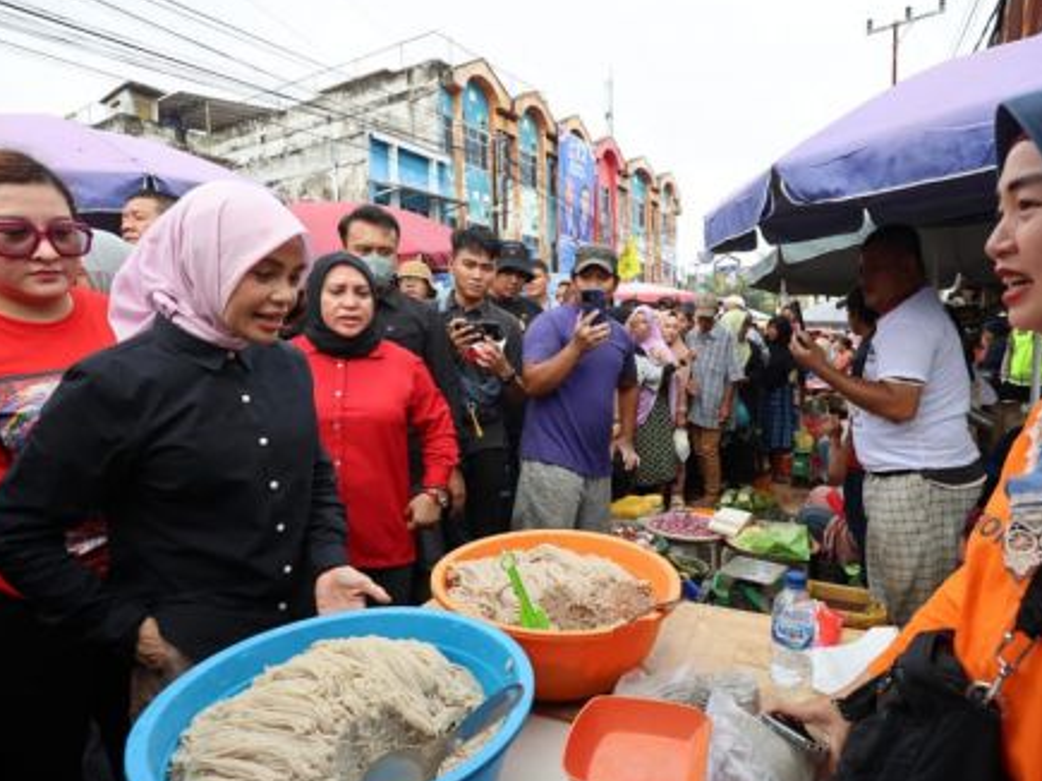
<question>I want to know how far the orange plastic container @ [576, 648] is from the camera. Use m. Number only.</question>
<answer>1.2</answer>
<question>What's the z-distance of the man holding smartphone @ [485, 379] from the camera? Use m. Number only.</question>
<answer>2.7</answer>
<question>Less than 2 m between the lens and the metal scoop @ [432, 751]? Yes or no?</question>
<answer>Yes.</answer>
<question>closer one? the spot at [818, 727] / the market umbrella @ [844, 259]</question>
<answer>spot at [818, 727]</answer>
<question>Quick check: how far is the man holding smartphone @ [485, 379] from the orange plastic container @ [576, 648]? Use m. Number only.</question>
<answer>1.6</answer>
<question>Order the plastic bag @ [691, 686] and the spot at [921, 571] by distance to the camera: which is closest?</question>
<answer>plastic bag @ [691, 686]</answer>
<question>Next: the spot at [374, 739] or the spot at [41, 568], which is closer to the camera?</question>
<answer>spot at [374, 739]</answer>
